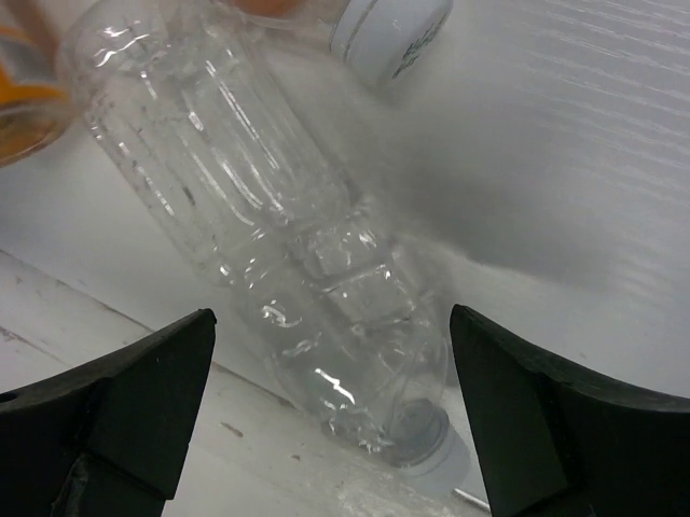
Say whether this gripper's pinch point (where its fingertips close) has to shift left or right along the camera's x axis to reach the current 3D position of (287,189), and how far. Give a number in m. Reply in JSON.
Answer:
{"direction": "left", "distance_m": 0.020}

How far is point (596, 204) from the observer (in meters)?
0.140

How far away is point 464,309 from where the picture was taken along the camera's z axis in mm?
138

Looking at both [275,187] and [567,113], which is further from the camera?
[275,187]

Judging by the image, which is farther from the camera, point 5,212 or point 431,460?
point 5,212

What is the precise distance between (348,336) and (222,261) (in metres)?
0.075

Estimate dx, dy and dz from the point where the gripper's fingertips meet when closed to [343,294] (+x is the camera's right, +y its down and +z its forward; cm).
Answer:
(0.3, -0.4, 4.9)

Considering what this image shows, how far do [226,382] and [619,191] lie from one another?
0.230 metres

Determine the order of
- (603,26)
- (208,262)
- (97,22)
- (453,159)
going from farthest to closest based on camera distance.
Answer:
(208,262)
(97,22)
(453,159)
(603,26)

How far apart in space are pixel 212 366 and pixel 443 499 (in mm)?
156

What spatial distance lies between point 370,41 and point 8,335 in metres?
0.403

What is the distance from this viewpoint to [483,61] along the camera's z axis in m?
0.134

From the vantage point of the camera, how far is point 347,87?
153 millimetres

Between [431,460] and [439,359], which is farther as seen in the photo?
[439,359]

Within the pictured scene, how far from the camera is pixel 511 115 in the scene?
137mm

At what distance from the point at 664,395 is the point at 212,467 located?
329mm

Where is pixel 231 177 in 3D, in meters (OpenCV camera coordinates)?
(-0.052, -0.038, 0.191)

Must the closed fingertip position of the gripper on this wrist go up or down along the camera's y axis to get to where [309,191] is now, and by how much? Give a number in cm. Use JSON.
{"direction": "up", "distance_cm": 4.9}

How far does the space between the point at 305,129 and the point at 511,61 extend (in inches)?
3.03

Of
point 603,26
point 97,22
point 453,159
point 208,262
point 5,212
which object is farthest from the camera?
point 5,212

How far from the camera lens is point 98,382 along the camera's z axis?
8.4 centimetres

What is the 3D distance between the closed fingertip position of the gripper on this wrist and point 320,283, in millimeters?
52

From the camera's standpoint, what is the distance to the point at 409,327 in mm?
192

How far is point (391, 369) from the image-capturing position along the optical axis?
208mm

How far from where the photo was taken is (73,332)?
1.016 ft

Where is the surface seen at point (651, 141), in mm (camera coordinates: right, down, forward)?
(91, -36, 126)

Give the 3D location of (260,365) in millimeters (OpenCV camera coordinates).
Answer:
(-50, 60, 246)
